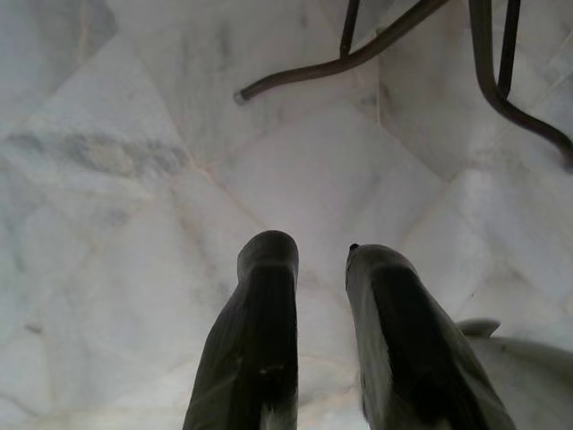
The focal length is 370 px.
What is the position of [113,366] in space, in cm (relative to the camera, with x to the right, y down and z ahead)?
(-32.8, 28.1, 67.0)

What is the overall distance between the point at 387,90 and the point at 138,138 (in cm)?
51.5

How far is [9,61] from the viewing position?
84.3cm

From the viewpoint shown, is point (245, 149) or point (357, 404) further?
point (245, 149)

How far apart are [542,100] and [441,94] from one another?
0.192 metres

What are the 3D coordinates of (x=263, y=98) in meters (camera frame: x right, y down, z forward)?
(-0.054, -0.235, 0.737)

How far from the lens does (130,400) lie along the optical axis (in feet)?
2.159

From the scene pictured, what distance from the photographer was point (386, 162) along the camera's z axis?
0.699 meters

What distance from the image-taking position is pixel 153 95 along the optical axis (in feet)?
2.480

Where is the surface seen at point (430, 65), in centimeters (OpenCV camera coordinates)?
(28.8, -30.6, 74.3)

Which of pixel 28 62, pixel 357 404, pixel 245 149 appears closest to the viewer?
pixel 357 404

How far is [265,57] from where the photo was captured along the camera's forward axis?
0.760 meters

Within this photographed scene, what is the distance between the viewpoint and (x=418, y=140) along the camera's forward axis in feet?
2.315

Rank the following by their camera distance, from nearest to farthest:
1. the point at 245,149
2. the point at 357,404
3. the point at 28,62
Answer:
the point at 357,404, the point at 245,149, the point at 28,62

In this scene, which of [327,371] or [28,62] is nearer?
[327,371]

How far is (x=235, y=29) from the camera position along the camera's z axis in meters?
0.780

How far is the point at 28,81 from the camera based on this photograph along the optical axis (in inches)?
32.41

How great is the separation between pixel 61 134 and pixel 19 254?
10.23 inches

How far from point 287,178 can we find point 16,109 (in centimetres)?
63.7

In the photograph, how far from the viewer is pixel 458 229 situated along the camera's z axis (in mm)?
670

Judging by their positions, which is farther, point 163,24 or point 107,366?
point 163,24

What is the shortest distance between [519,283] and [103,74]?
937 mm

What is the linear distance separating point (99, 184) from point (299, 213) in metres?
0.407
